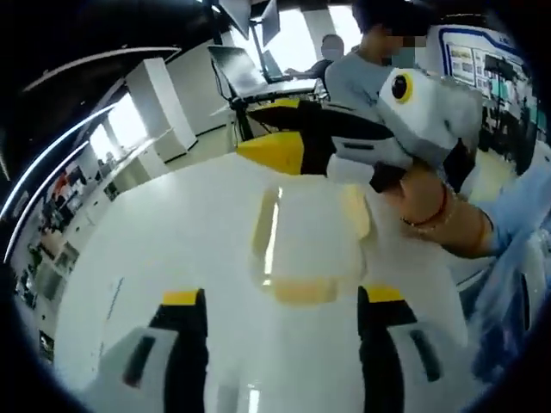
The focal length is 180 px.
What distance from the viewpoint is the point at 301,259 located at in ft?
0.696

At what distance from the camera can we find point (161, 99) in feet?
8.570

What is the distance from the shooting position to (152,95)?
2.465m

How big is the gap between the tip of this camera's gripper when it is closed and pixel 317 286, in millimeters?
81

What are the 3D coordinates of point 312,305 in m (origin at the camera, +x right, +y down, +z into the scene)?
(0.034, 0.104, 0.166)

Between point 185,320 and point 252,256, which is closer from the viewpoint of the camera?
point 185,320

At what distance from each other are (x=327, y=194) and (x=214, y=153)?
2.806 meters

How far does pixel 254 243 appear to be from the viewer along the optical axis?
25.0 cm

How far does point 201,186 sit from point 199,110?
4.319 meters

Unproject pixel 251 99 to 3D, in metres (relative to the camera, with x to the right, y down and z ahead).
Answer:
(-0.089, -0.335, 0.498)

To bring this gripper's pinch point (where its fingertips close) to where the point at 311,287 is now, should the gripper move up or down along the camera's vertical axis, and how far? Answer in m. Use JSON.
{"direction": "down", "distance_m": 0.039}

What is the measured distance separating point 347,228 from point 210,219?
23.4 cm

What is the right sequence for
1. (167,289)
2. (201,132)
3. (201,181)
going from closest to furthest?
(167,289) < (201,181) < (201,132)

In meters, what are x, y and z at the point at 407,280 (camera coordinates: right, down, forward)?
(0.140, 0.082, 0.150)

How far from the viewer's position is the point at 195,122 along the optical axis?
3.859 m

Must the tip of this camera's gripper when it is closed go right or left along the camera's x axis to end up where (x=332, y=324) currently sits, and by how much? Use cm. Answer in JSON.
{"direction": "right", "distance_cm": 5.4}

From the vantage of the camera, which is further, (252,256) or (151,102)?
(151,102)

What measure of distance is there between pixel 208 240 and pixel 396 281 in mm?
273

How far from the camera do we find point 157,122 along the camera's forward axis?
2.891m

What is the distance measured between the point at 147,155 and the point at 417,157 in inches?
119.03

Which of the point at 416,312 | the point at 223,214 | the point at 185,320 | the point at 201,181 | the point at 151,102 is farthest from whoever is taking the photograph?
the point at 151,102

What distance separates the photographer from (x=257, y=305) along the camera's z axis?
18.0 centimetres

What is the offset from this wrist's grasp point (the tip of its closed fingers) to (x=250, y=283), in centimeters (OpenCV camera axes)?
(-3.3, 4.4, 8.0)

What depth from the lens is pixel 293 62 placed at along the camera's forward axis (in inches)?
119.50

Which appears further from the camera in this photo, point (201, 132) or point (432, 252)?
point (201, 132)

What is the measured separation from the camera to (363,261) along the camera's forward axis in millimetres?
186

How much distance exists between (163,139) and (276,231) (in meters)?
3.938
